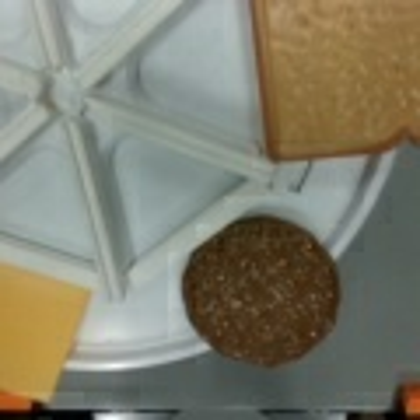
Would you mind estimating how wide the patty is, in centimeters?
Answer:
7 cm
